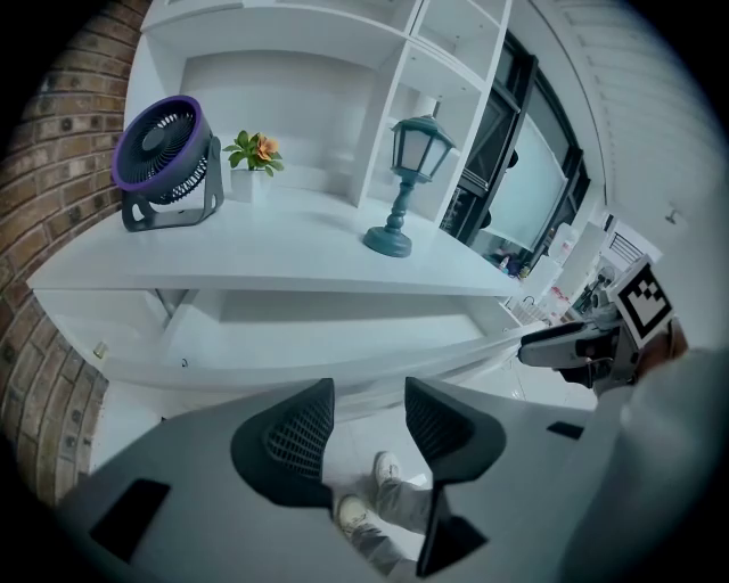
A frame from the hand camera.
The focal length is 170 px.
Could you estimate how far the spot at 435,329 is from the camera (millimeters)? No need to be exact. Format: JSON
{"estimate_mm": 338}
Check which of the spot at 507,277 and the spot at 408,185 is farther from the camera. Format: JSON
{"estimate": "spot at 507,277"}
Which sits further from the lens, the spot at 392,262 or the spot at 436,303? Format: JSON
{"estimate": "spot at 436,303"}
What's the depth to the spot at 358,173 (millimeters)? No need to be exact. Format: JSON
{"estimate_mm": 461}
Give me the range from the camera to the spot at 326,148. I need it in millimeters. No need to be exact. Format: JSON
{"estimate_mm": 550}
